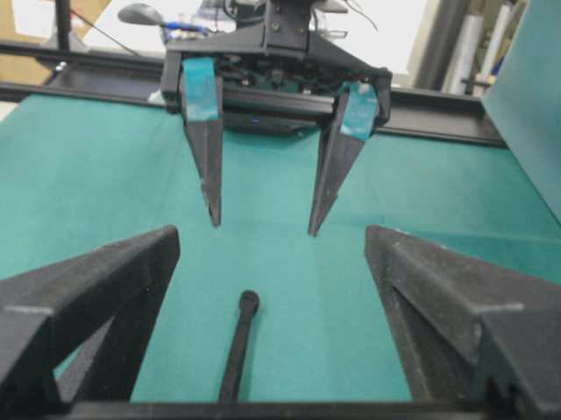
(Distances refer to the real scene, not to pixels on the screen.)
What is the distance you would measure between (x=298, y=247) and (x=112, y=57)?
58.3 cm

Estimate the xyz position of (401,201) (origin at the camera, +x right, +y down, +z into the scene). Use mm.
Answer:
(151, -20, 690)

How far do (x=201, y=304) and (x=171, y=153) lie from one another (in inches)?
11.10

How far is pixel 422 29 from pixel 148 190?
8.584 ft

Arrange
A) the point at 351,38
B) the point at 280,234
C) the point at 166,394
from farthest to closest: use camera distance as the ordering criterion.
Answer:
the point at 351,38 → the point at 280,234 → the point at 166,394

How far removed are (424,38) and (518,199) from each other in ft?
7.85

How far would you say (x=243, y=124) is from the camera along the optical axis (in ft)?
2.57

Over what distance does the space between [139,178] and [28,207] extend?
127 mm

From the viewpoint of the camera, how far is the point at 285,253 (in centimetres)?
56.6

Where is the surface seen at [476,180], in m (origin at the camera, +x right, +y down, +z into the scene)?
(0.269, -0.050, 0.766)

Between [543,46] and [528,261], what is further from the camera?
[543,46]

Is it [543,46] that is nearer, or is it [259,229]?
[259,229]

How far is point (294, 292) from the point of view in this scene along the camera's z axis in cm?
51.7

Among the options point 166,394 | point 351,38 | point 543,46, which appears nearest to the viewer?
point 166,394

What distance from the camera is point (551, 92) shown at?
756 millimetres

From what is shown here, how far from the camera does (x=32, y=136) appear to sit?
69.7cm

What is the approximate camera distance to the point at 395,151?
81.0 centimetres

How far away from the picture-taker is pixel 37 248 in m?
0.52

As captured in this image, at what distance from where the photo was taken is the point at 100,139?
28.18 inches

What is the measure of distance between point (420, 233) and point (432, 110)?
1.318 feet

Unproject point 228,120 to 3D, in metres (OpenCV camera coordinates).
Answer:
(-0.066, -0.135, 0.783)

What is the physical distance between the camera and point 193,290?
1.637ft

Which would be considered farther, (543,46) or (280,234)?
(543,46)
